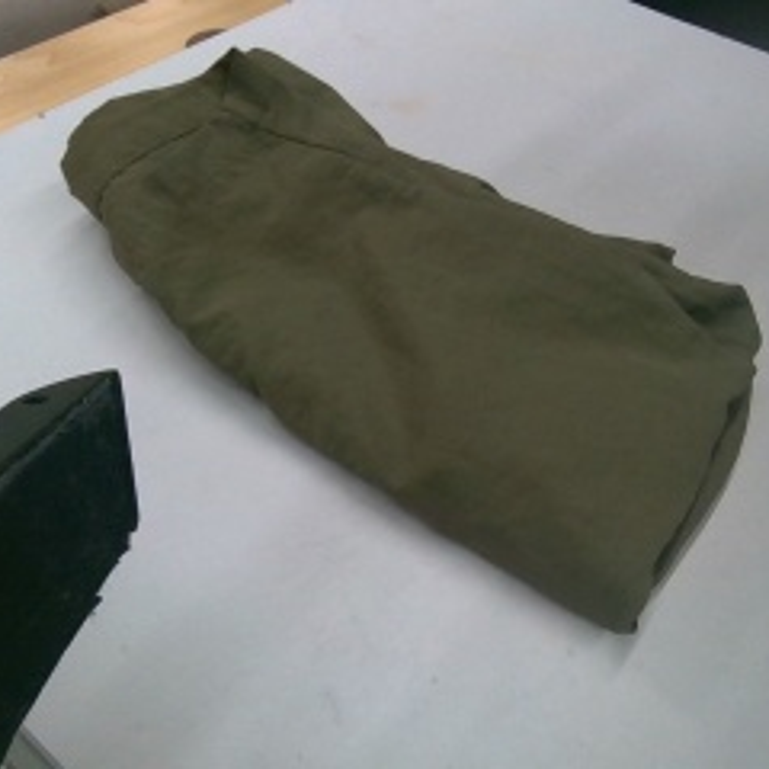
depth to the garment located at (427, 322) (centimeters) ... 27
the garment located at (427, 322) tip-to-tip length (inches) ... 12
